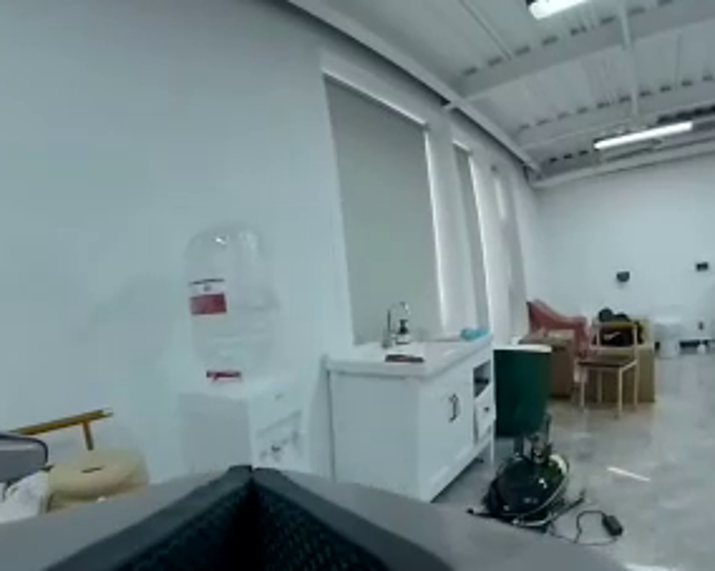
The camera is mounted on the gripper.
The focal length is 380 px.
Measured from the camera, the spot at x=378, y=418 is one hundred sixty-seven centimetres away.
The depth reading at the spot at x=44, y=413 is eighty-seven centimetres.
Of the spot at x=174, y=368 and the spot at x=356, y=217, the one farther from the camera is the spot at x=356, y=217.
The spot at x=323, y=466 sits one hundred seventy-six centimetres from the camera.
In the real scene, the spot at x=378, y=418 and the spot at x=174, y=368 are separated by ninety-one centimetres, point to point.
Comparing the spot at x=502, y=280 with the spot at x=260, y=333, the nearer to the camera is the spot at x=260, y=333.
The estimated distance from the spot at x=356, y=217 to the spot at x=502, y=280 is two hundred fifty-nine centimetres.
